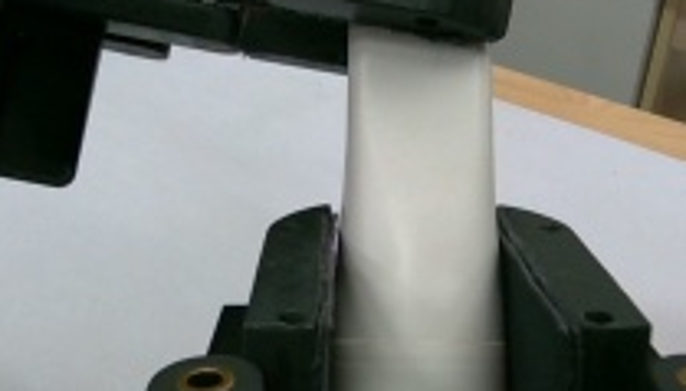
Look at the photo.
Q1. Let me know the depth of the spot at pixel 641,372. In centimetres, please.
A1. 6.8

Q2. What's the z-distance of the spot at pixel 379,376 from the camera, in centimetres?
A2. 8.3

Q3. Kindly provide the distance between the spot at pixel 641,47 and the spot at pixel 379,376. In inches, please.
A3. 60.1

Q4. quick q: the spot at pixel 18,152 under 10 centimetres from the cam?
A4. nope

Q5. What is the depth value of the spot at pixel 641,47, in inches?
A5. 57.0

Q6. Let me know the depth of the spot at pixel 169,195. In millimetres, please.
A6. 366

